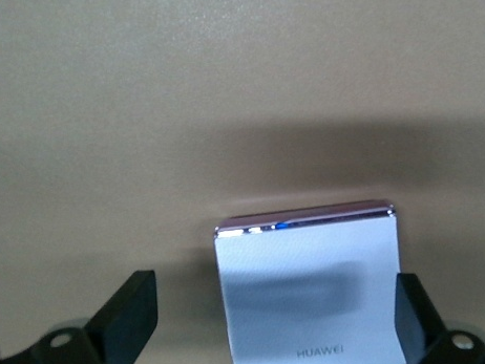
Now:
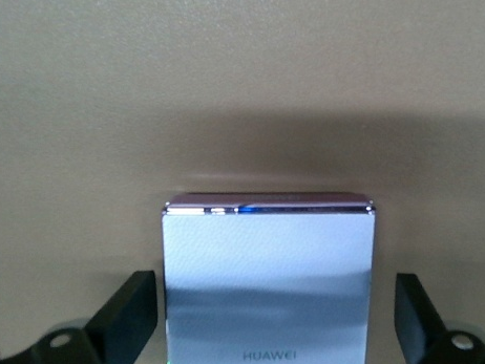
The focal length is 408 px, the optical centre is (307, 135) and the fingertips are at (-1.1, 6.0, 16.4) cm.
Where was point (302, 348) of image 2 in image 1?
[348, 342]
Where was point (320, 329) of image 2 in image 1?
[361, 325]
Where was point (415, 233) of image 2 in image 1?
[435, 229]
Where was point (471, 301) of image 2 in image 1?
out of view
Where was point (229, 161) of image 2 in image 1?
[262, 178]
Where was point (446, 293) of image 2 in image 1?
[470, 281]
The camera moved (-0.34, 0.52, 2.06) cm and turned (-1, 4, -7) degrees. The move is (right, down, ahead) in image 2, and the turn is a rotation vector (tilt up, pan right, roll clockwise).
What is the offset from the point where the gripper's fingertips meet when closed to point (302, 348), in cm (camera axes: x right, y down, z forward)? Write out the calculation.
Same point in image 1: (348, 342)
Lens distortion: small
Without the rotation = (348, 342) rotated by (1, -4, 7) degrees = (294, 334)
Shift in y = 334 − 348 = -14 px
Pixels from centre = 334 − 135 = 199 px
Depth = (focal length × move down − pixels from centre × move ahead) ÷ shift = (408 × 0.52 − 199 × 2.06) ÷ (-14) = (212.16 − 409.94) ÷ (-14) = -197.78 ÷ (-14) = 14.1 cm
Right of the camera = (x − centre x) × depth ÷ focal length = (302 − 307) × 14.1 ÷ 408 = -0.2 cm
Down from the camera = (y − centre y) × depth ÷ focal length = (348 − 135) × 14.1 ÷ 408 = 7.4 cm
From the fingertips = (right, down, depth) − fingertips = (-0.2, 7.4, 14.1) − (-1.1, 6.0, 16.4) = (0.9, 1.4, -2.3) cm
Would closing now pinch that exact spot? maybe
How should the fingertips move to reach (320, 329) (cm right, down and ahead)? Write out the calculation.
Same point in image 1: (361, 325)
Lens distortion: small, but there's too little parallax to triangulate reliably
Depth ≈ 14.4 cm
Right of the camera = (x − centre x) × depth ÷ focal length = (320 − 307) × 14.4 ÷ 408 = 0.5 cm
Down from the camera = (y − centre y) × depth ÷ focal length = (329 − 135) × 14.4 ÷ 408 = 6.8 cm
From the fingertips = (right, down, depth) − fingertips = (0.5, 6.8, 14.4) − (-1.1, 6.0, 16.4) = (1.6, 0.8, -2.0) cm
Would closing now pinch that exact spot? yes
